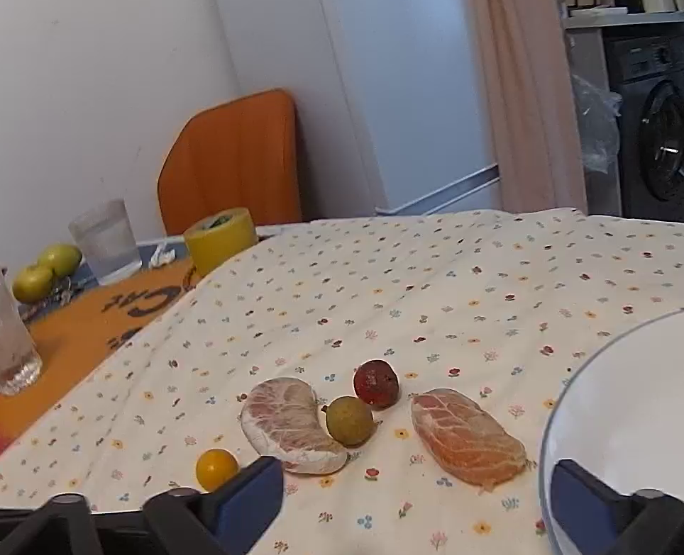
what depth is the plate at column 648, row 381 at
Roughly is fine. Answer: approx. 0.21 metres
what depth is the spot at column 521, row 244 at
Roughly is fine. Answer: approx. 0.43 metres
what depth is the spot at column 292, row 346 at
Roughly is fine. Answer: approx. 0.38 metres
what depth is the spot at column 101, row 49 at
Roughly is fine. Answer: approx. 1.17 metres
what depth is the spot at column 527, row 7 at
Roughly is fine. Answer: approx. 1.05 metres
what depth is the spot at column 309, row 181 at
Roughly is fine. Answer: approx. 1.24 metres
